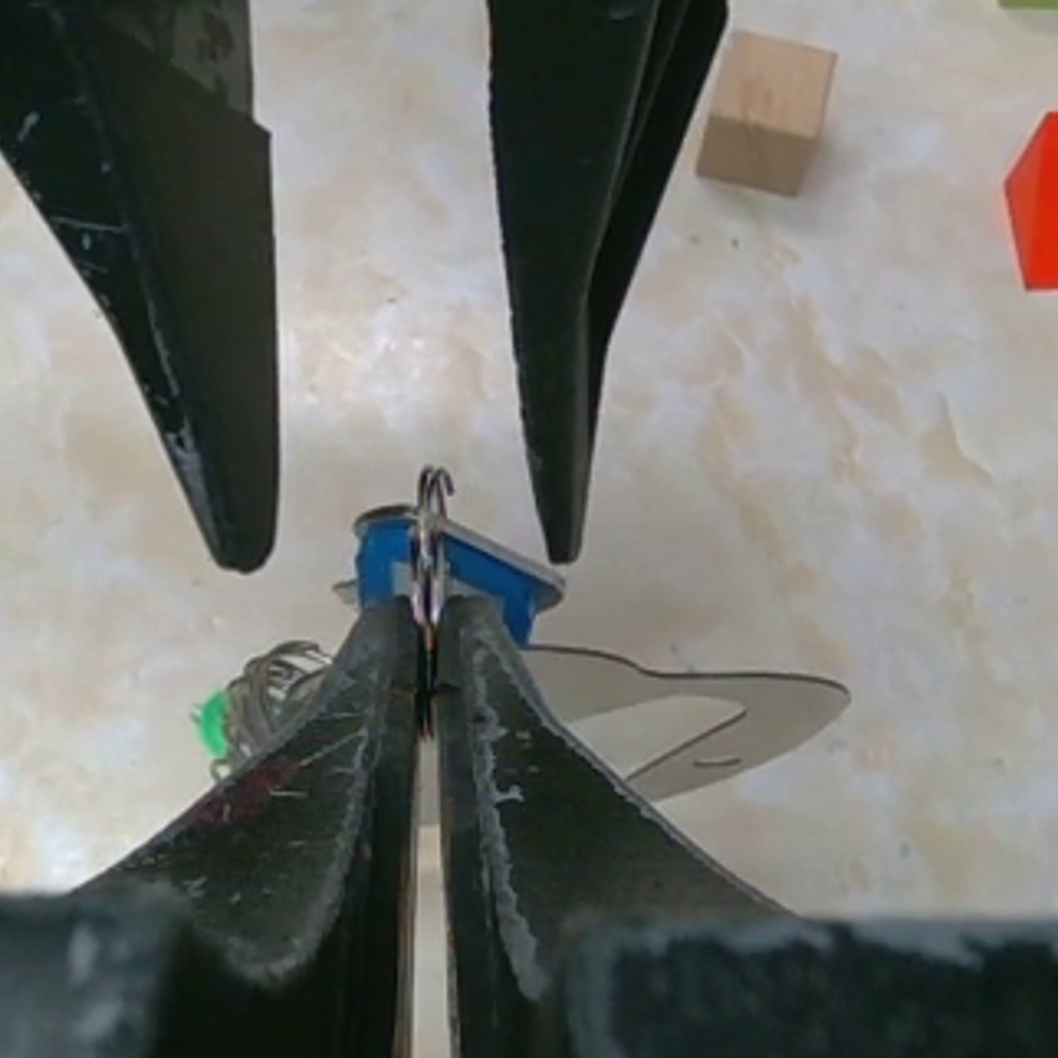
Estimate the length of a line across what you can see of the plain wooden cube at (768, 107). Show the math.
Physical size: about 4.0 cm
Endpoints: (749, 186), (786, 39)
Size in the image = sqrt((786 - 749)^2 + (186 - 39)^2) = 152 px
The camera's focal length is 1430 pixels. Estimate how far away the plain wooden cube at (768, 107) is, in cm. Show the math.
Depth = focal length * physical size / size in the image = 1430 * 4.0 / 152 = 37.6 cm
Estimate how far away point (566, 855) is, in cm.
8.2
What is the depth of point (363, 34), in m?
0.427
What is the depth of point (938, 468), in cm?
37.2
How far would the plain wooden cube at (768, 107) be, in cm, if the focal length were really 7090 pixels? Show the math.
Depth = focal length * physical size / size in the image = 7090 * 4.0 / 152 = 186.6 cm
